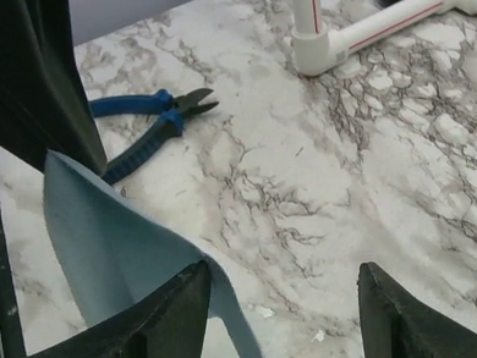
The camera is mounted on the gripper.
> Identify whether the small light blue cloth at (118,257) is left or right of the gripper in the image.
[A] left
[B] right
[A] left
